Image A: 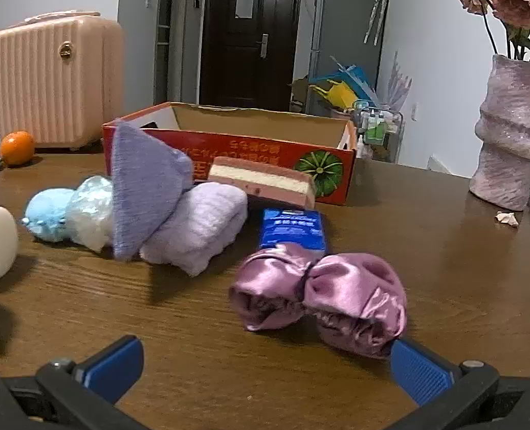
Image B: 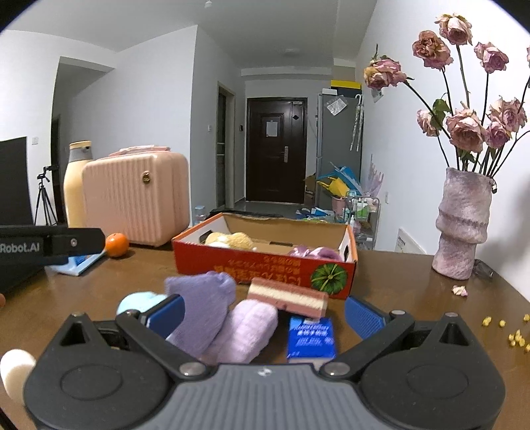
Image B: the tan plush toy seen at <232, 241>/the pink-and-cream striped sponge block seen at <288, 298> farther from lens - The tan plush toy
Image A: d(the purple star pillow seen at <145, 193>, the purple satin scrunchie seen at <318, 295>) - 14 centimeters
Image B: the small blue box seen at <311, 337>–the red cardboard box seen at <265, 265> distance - 16 centimeters
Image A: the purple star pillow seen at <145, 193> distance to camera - 26 centimeters
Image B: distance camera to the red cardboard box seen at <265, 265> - 40 centimeters
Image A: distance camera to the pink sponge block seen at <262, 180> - 36 centimeters
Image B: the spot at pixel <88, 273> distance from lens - 43 centimeters
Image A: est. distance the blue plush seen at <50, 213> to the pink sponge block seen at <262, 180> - 20 centimeters
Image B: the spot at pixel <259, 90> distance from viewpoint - 415 centimeters
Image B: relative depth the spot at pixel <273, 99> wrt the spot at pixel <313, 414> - 416 centimeters
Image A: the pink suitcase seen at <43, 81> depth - 53 centimeters
